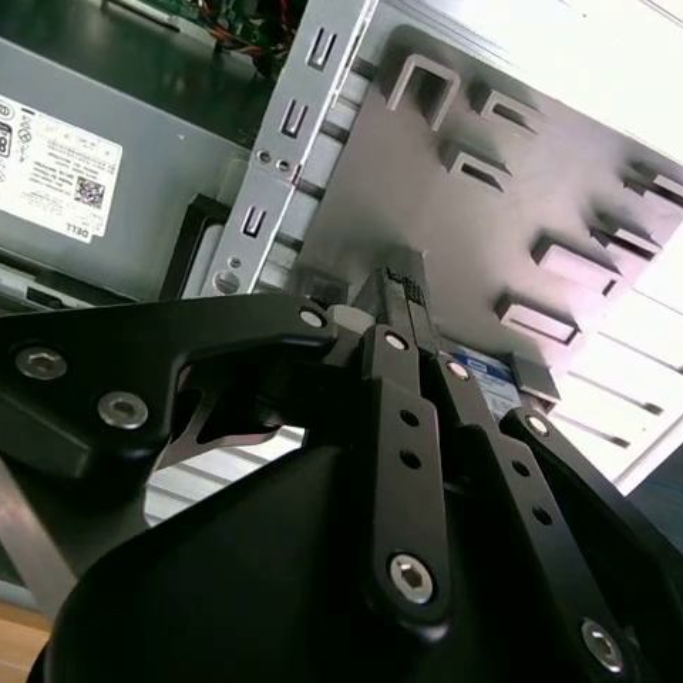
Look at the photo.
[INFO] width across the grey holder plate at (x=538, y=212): 0.212 m
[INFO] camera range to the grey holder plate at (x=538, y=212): 0.358 m
